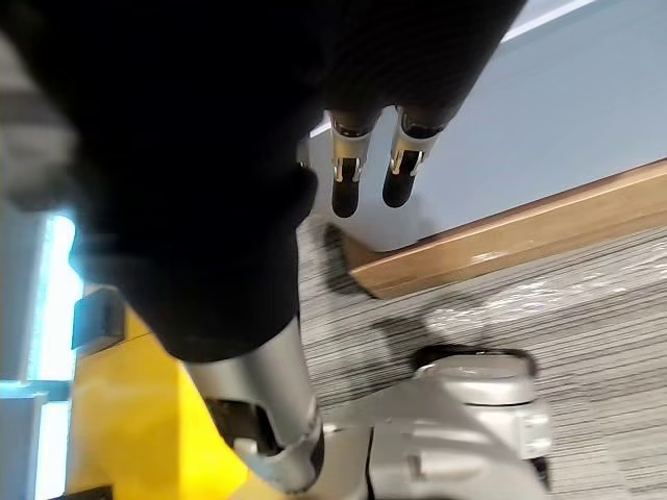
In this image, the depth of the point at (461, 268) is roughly 53 centimeters.
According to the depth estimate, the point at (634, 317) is 45 centimeters from the camera.
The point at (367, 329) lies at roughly 61 centimeters from the camera.
